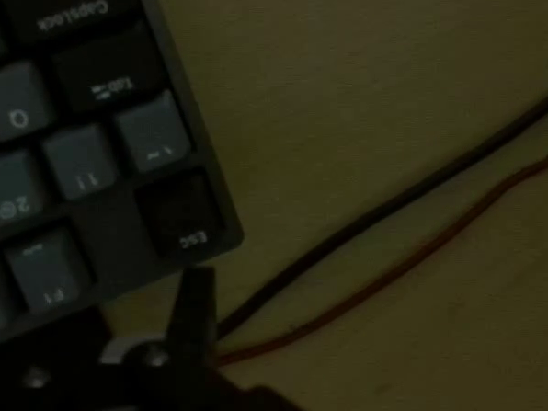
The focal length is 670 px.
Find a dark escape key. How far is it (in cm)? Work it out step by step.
Pixel: (181, 212)
Opposite edges: (168, 178), (194, 251)
Span in the image = sqrt((194 - 168)^2 + (251 - 178)^2) = 77 px
Real span ≈ 2.2 cm
Distance = focal length * real span / span in the image = 670 * 2.2 / 77 = 19.1 cm
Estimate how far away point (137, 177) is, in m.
0.183
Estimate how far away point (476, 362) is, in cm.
26.0
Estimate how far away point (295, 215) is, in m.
0.223
